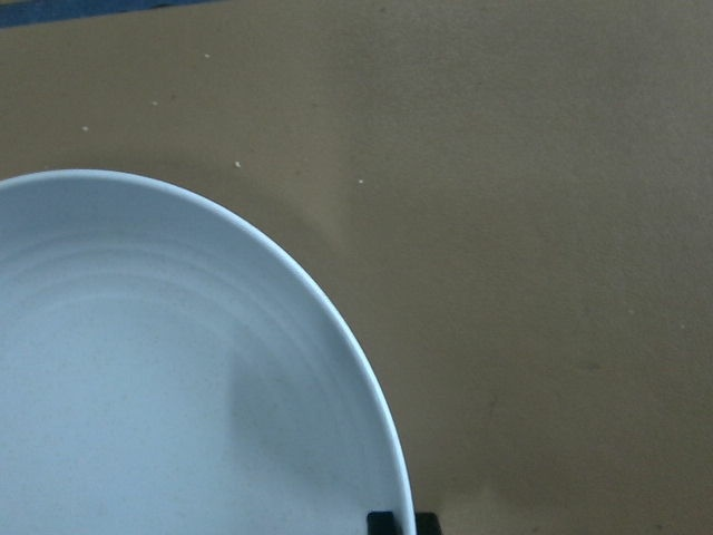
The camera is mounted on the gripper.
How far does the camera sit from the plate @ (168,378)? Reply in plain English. The camera's distance to the plate @ (168,378) comes out to 18 cm.
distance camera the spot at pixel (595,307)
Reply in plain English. The spot at pixel (595,307) is at a depth of 16 cm.
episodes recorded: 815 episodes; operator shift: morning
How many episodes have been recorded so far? So far, 815 episodes have been recorded.
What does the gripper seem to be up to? Gripping the plate's rim, perhaps to move it
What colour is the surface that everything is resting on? Brown or tan
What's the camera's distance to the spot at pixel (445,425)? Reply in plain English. The spot at pixel (445,425) has a depth from the camera of 17 cm.
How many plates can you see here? One
